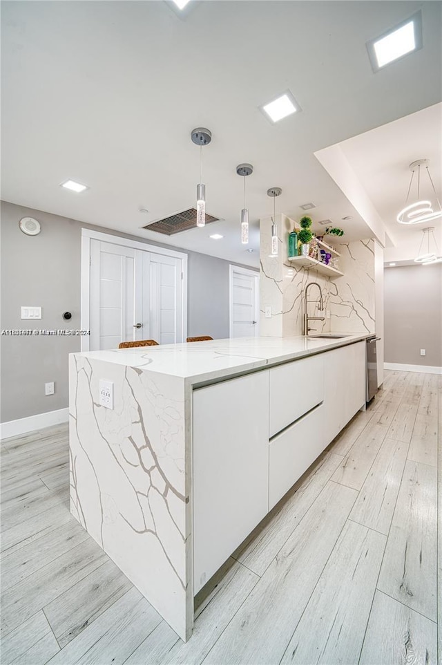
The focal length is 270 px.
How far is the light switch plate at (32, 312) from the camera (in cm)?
280.7
